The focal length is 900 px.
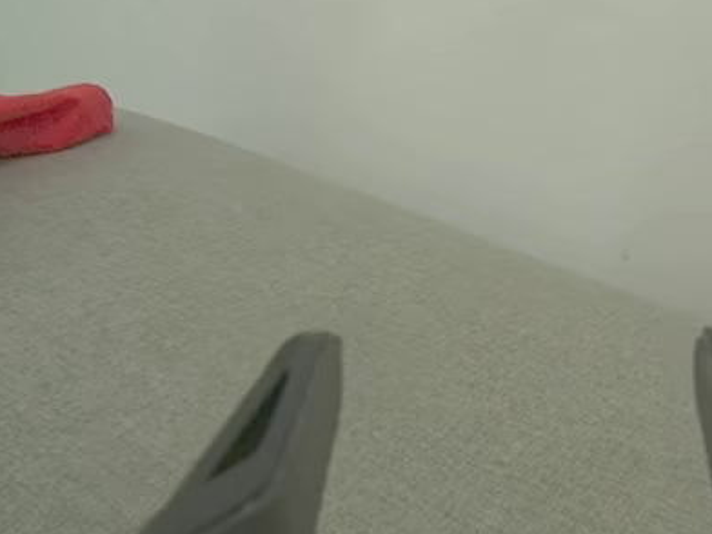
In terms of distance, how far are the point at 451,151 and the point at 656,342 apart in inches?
11.89

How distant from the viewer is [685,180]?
50.7 centimetres

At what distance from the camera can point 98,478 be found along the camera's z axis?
0.26m

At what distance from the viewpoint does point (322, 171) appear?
0.70 meters

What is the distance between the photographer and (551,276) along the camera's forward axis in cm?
38.4

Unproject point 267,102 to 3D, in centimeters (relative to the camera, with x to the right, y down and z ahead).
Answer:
(-6.5, -12.7, 71.6)

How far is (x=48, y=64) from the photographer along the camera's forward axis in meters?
0.88

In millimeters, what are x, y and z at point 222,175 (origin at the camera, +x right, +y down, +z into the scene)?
(-64, -46, 465)

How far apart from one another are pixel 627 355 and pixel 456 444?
0.09 meters

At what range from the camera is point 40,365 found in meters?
0.31

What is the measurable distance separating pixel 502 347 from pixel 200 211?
0.17 meters

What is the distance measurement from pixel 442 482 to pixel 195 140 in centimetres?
30.6

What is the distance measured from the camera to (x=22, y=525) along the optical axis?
0.25 m

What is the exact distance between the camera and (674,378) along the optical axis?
0.32m

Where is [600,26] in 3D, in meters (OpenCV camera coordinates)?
(0.142, -0.142, 0.507)

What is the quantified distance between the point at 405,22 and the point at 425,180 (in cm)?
11.0

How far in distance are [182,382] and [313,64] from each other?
41.2 centimetres

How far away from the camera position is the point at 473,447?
10.65 inches
